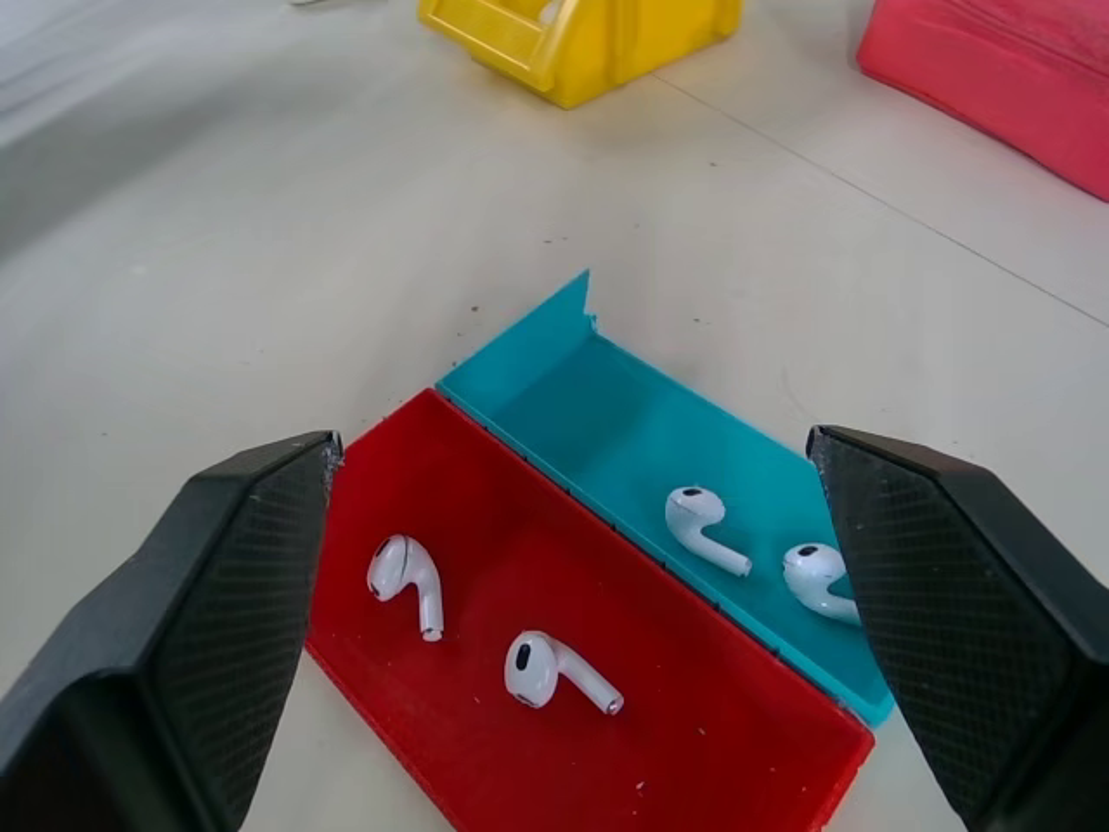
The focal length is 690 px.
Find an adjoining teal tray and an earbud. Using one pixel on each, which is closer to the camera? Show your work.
Adjoining teal tray: at (598, 449), depth ≈ 23.5 cm
Earbud: at (402, 562), depth ≈ 19.5 cm
Compare the depths: 19.5 < 23.5
Closer: earbud
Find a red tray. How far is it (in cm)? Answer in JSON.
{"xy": [721, 741], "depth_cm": 17.4}
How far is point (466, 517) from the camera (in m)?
0.218
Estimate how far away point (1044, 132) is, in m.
0.337
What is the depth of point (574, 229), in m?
0.328
